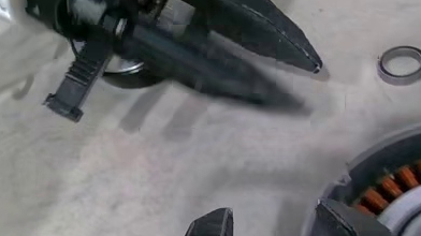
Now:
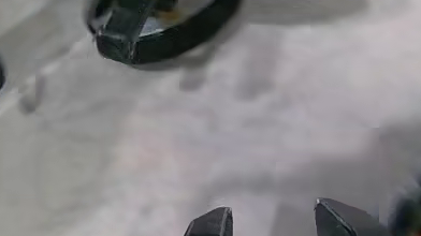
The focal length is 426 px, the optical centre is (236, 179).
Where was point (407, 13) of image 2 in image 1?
[358, 18]
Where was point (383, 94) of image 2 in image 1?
[333, 94]
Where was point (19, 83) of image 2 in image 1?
out of view
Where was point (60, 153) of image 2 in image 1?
[34, 153]
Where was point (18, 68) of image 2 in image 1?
out of view
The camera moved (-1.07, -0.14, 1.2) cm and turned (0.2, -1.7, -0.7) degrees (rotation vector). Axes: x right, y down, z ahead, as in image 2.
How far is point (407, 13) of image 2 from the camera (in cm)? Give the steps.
Match in image 1: (358, 18)
Lens distortion: small
Corrected for the turn = (358, 18) rotated by (-0.2, 1.7, 0.7) degrees = (374, 20)
Shift in x = 374 − 407 = -33 px
Pixels from centre = 374 − 236 = 138 px
Depth = (focal length × move right − pixels from centre × move ahead) ÷ shift = (426 × (-1.07) − 138 × 1.2) ÷ (-33) = (-455.82 − 165.6) ÷ (-33) = -621.42 ÷ (-33) = 18.8 cm
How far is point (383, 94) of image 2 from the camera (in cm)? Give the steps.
Match in image 1: (333, 94)
Lens distortion: small
Corrected for the turn = (333, 94) rotated by (-0.2, 1.7, 0.7) degrees = (347, 96)
Shift in x = 347 − 383 = -36 px
Pixels from centre = 347 − 236 = 111 px
Depth = (focal length × move right − pixels from centre × move ahead) ÷ shift = (426 × (-1.07) − 111 × 1.2) ÷ (-36) = (-455.82 − 133.2) ÷ (-36) = -589.02 ÷ (-36) = 16.4 cm
